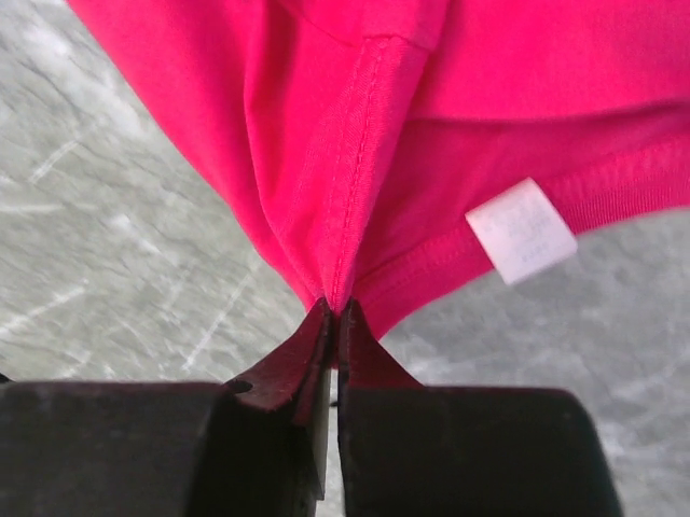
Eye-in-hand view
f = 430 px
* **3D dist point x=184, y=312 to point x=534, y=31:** 0.18 m.
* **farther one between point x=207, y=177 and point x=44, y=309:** Point x=44, y=309.
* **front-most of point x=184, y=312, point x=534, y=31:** Point x=534, y=31.
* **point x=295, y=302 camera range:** 0.18 m.
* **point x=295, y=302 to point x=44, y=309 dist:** 0.13 m.
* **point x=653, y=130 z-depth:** 0.14 m.
